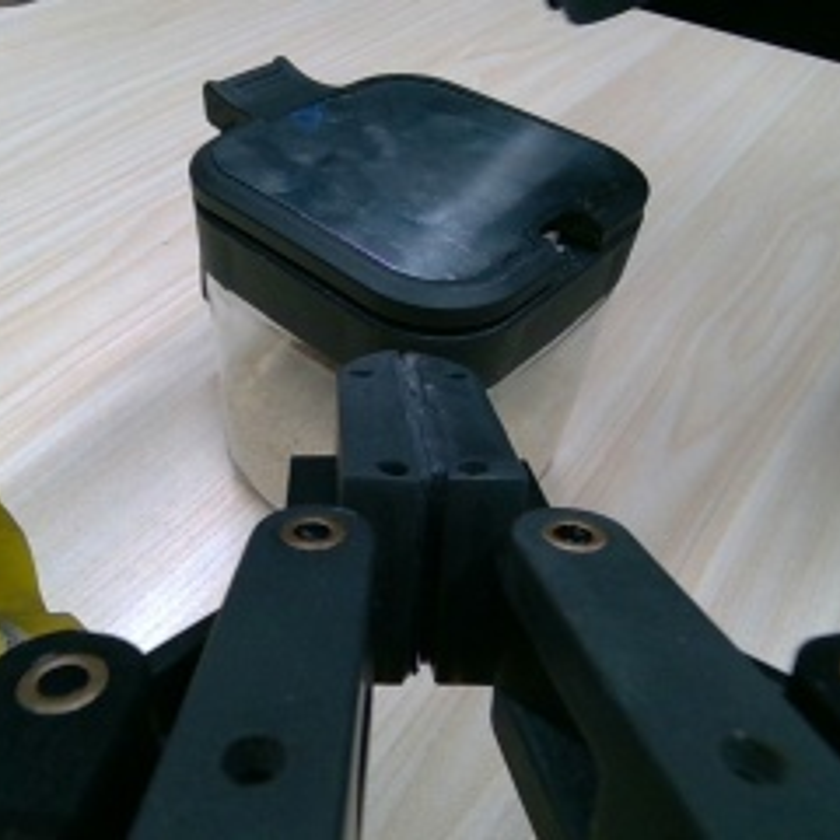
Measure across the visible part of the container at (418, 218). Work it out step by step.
Real span ≈ 8.6 cm
Edges: (203, 290), (631, 243)
Span in pixels = sqrt((631 - 203)^2 + (290 - 243)^2) = 431 px
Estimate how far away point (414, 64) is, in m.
0.400
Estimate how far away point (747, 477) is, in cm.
21.3
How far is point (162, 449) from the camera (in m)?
0.213
